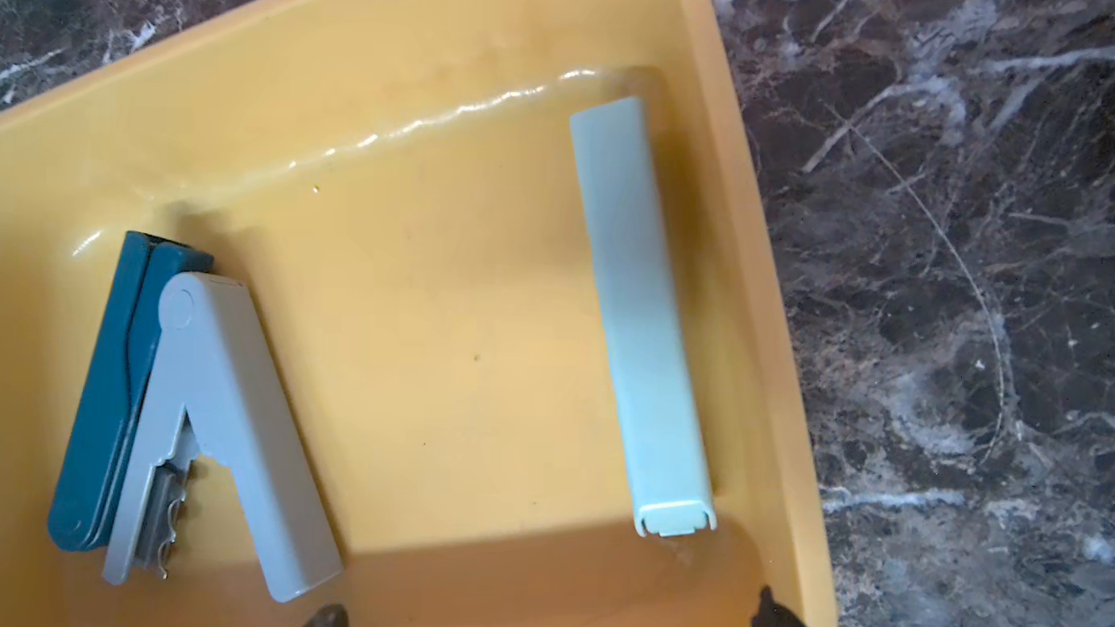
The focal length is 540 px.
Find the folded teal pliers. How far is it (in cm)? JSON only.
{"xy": [108, 411], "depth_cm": 24.9}
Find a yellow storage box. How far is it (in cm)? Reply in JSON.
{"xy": [451, 243], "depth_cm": 23.9}
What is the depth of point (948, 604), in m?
0.19
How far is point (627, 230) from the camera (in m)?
0.18
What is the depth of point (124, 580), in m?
0.25
